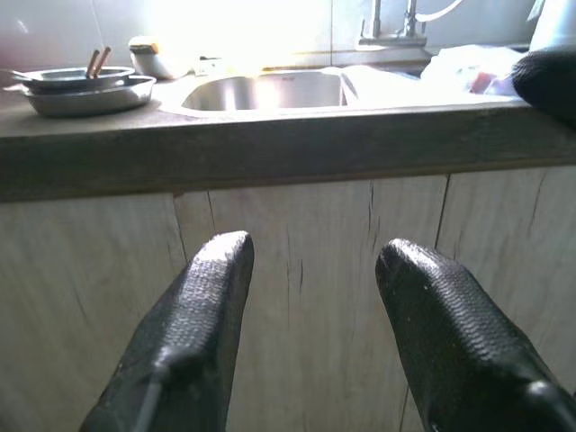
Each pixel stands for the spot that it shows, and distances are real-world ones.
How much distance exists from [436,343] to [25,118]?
0.610m

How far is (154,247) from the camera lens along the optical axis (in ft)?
1.712

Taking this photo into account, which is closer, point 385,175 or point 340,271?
point 385,175

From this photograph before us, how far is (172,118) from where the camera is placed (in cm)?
45.8

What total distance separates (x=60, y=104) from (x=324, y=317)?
1.630 ft

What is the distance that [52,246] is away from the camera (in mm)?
510

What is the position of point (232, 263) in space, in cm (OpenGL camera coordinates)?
(-1.2, -1.0, -7.7)

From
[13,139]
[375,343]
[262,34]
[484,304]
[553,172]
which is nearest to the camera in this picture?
[484,304]

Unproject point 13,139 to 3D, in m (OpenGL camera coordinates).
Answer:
(-0.320, 0.090, -0.420)

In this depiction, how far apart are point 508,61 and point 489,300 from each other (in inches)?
26.61

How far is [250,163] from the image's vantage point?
45.2cm

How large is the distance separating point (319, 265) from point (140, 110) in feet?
1.126

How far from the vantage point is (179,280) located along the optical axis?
71 millimetres

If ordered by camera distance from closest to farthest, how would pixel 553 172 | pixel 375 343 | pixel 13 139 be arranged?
pixel 13 139
pixel 553 172
pixel 375 343

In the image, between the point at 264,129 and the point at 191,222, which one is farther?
the point at 191,222

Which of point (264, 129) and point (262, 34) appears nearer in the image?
point (264, 129)

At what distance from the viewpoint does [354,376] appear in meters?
0.699

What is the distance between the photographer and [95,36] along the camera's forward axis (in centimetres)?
85.6

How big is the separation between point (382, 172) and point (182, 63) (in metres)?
0.575

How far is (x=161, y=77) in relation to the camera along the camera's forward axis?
806 mm

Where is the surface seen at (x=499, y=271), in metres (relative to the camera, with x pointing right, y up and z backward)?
(0.342, -0.090, -0.593)

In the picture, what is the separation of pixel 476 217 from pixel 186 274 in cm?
54.9

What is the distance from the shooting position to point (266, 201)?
49.6 cm
